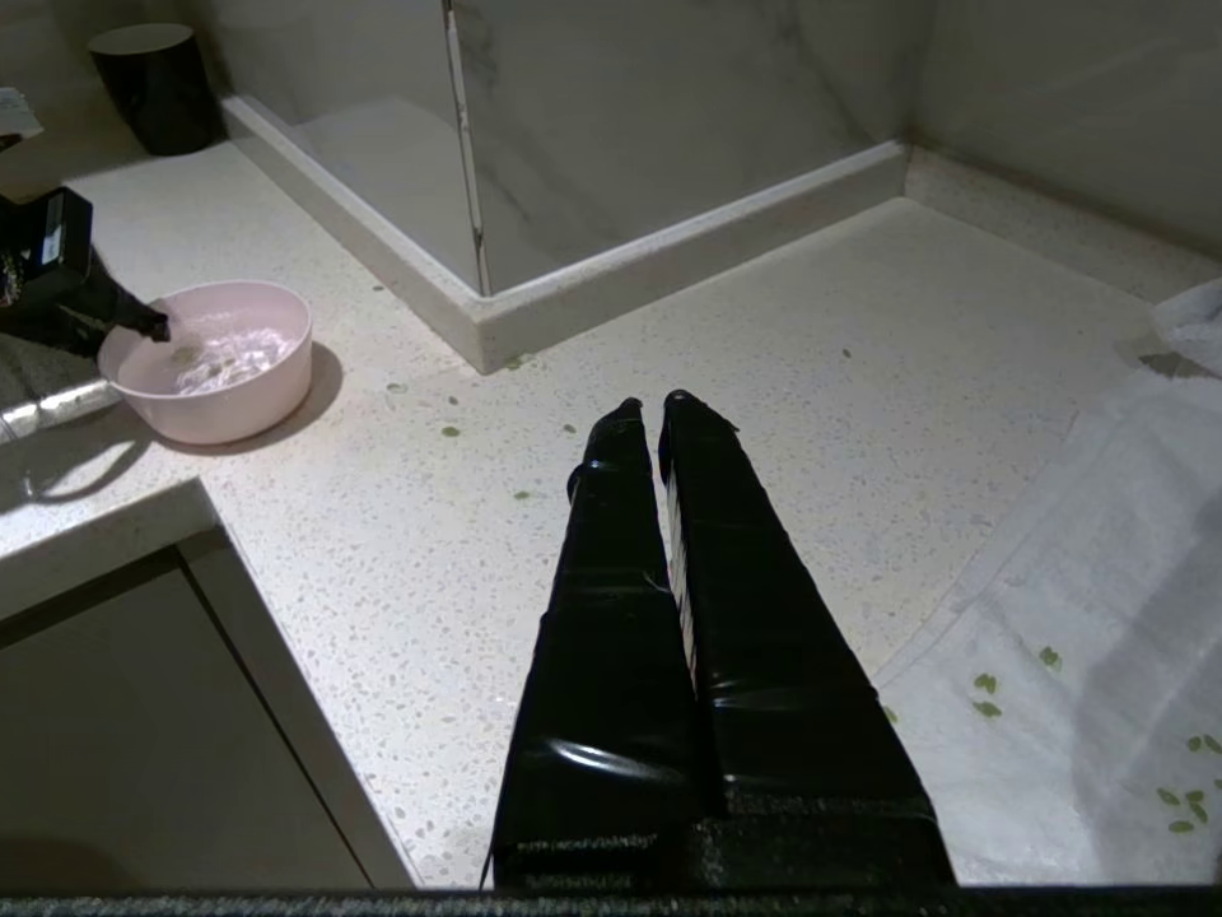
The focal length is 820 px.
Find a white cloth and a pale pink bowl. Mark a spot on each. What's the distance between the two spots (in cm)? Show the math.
White cloth: pixel (1122, 575), depth ≈ 39.1 cm
Pale pink bowl: pixel (233, 412), depth ≈ 45.5 cm
Gap across the image ≈ 46.1 cm
Depth gap = 45.5 − 39.1 = 6.4 cm
Total distance = √(gap across the image² + depth gap²) = √(46.1² + 6.4²) = 46.5 cm
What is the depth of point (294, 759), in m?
0.678
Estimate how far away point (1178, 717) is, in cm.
33.6
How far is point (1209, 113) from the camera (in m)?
0.517
